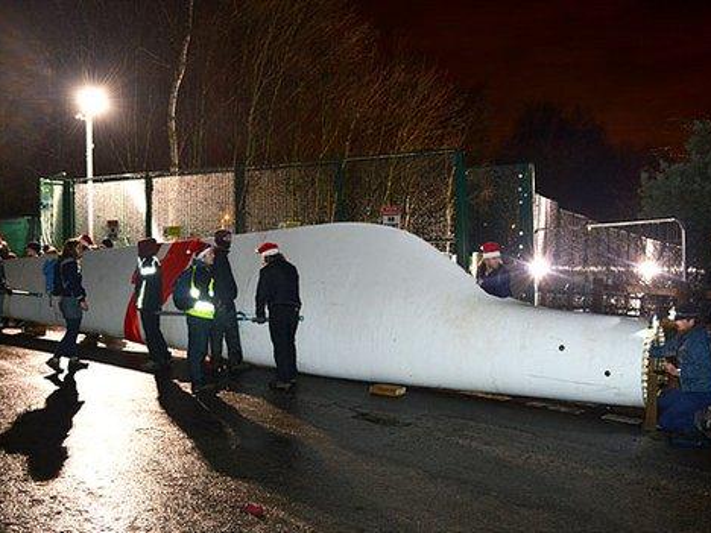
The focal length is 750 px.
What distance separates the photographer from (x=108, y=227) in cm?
1626

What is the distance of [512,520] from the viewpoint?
15.9ft

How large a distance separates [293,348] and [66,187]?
1036 centimetres

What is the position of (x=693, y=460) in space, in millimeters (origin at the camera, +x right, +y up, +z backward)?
(2824, -1625, -6295)

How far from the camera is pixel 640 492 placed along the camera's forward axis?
5.44 metres

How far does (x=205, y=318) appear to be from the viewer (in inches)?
373

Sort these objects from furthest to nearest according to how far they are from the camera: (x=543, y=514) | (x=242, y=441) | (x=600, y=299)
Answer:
1. (x=600, y=299)
2. (x=242, y=441)
3. (x=543, y=514)

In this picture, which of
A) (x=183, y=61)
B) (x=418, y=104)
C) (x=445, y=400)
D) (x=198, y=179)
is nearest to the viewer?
(x=445, y=400)

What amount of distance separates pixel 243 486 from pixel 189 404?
3.03 m

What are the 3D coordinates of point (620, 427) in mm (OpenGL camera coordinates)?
(2616, -1589, -7430)

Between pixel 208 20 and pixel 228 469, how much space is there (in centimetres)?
2172

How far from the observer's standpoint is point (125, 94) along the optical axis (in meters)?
26.5

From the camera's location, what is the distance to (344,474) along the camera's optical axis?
579cm

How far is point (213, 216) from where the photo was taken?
14.2 meters

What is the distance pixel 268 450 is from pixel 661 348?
388 cm

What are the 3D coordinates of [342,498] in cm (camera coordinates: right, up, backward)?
(-9, -161, -521)

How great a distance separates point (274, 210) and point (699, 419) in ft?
26.4

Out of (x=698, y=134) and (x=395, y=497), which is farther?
(x=698, y=134)

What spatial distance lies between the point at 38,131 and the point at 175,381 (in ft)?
81.2

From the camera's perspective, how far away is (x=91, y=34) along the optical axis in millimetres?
26366

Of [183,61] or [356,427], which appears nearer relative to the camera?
[356,427]

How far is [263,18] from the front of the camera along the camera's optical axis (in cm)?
2576

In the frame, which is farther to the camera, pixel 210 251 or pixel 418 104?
pixel 418 104
